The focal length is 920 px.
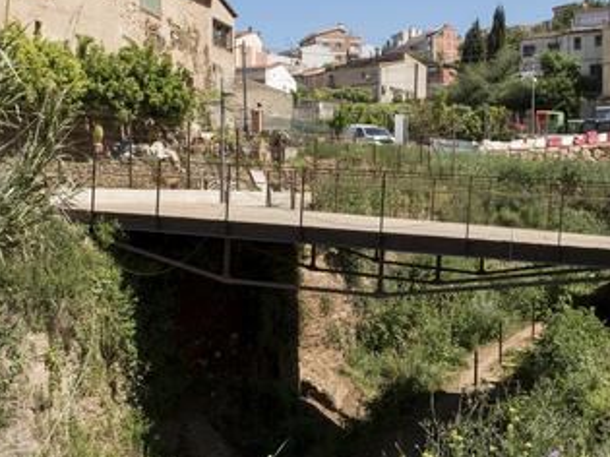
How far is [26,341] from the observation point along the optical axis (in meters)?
13.8

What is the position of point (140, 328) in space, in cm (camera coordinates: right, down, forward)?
(-283, 172, 1578)

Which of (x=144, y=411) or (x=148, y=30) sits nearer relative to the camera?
(x=144, y=411)

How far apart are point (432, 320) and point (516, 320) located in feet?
7.75

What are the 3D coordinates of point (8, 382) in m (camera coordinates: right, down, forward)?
(-4.19, 2.18, 12.98)

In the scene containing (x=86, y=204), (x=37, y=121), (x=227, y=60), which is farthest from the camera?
(x=227, y=60)

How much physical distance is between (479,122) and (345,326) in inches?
1234

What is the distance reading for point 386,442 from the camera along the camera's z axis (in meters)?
16.4

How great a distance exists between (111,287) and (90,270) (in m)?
0.47

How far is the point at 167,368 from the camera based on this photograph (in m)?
16.2

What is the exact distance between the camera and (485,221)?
86.4 feet

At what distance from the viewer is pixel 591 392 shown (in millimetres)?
12627

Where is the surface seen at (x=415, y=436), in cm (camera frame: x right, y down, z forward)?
(196, 369, 1612)

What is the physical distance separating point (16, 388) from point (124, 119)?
42.1 ft

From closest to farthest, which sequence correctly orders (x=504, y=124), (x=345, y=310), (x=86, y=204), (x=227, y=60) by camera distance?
1. (x=86, y=204)
2. (x=345, y=310)
3. (x=227, y=60)
4. (x=504, y=124)

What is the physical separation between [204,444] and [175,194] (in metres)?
8.93

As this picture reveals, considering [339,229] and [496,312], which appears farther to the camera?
[496,312]

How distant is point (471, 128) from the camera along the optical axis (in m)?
49.1

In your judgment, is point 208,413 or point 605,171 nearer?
point 208,413

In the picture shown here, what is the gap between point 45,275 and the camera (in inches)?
557

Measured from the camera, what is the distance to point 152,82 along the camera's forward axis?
2563 cm

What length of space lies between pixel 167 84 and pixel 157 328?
1157cm

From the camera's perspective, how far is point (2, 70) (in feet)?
14.4
